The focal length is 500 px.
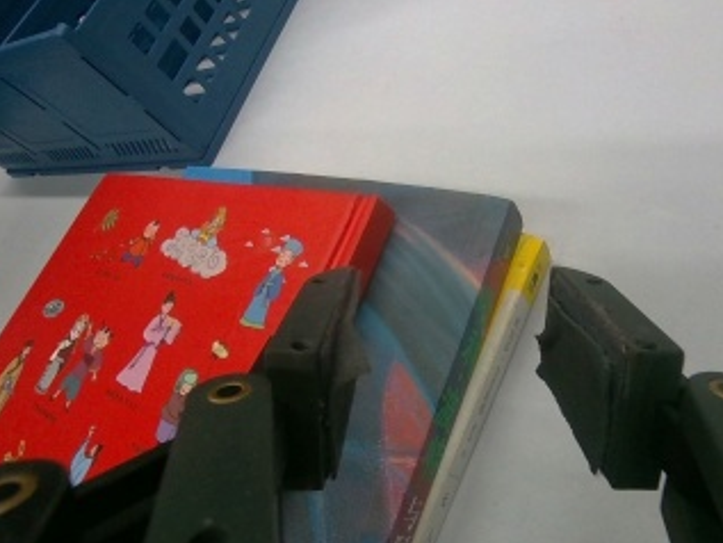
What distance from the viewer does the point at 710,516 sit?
0.056 m

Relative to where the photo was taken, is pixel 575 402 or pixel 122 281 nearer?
pixel 575 402

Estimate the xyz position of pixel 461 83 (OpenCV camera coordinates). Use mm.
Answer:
(48, -90, 233)

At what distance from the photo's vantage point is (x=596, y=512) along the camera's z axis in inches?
5.11

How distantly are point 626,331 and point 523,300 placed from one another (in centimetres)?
8.8

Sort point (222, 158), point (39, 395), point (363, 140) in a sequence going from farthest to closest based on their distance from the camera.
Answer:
point (222, 158)
point (363, 140)
point (39, 395)

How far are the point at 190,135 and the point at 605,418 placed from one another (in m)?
0.277

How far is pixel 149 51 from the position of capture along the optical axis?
26.8 centimetres

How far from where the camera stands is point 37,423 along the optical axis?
0.194 m

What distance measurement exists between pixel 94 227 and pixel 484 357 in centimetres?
19.2

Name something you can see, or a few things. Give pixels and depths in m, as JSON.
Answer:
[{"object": "dark book", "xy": [439, 295], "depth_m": 0.148}]

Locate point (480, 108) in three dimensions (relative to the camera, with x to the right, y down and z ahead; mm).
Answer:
(54, -74, 220)

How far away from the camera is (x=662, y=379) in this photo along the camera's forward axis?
0.066m

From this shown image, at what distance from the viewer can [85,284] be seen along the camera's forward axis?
22.3 cm

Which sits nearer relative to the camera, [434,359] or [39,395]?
[434,359]

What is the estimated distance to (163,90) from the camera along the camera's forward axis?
0.276 meters

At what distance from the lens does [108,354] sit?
192mm

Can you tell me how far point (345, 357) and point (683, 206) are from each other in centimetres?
13.5
